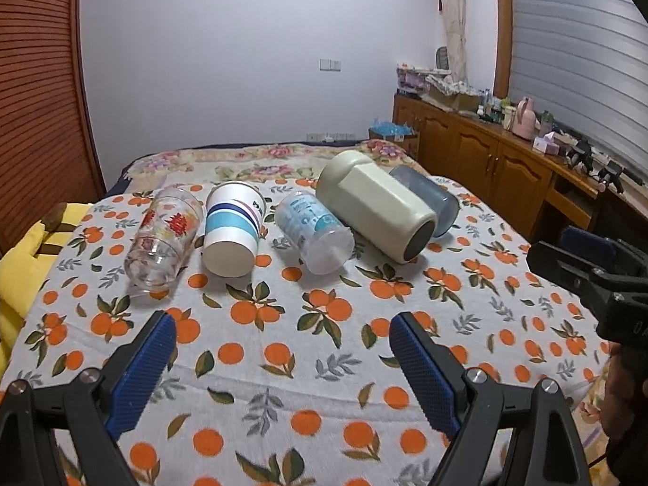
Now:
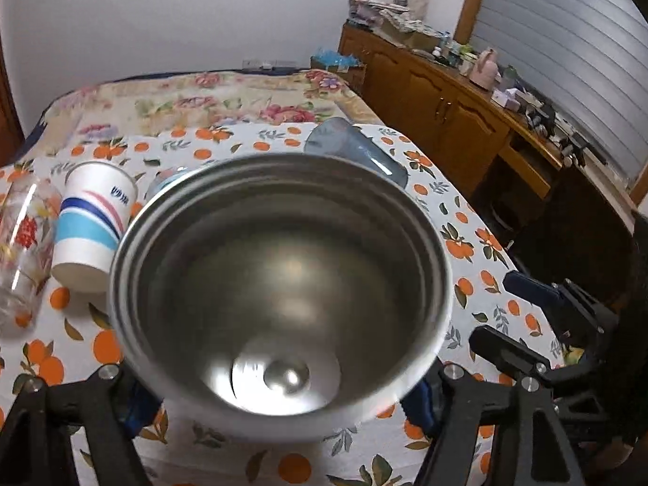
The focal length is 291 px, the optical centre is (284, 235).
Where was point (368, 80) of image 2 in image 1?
[422, 147]
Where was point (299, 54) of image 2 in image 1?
[356, 127]
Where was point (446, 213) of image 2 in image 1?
[493, 234]
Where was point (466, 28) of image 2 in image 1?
[502, 82]
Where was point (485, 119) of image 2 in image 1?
[530, 168]
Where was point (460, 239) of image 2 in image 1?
[506, 251]
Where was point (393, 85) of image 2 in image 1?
[446, 149]
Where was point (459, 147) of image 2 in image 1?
[510, 200]
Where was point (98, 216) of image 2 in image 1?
[246, 216]
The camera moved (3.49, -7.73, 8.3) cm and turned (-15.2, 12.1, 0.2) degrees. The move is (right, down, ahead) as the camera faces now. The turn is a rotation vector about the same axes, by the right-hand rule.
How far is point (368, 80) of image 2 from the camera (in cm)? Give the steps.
In image 1: (422, 147)
Lens distortion: too large to triangulate
Depth ≈ 176.6 cm
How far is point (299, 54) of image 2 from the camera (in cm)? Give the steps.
In image 1: (356, 127)
Lens distortion: too large to triangulate
Depth ≈ 197.2 cm
